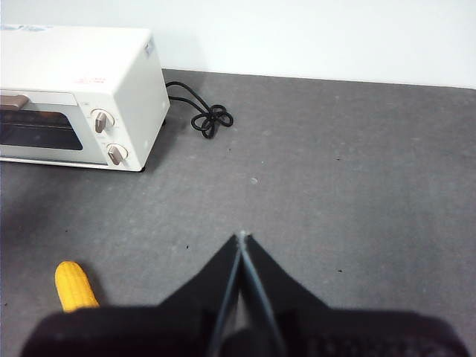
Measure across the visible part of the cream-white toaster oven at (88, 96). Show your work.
Real span ≈ 26.1 cm
Opposite edges: (86, 167), (91, 27)
Span in pixels = √((91 − 86)² + (167 − 27)²) = 140 px
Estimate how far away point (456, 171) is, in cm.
65.4
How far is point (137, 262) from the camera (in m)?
0.539
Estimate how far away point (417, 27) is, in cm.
74.3
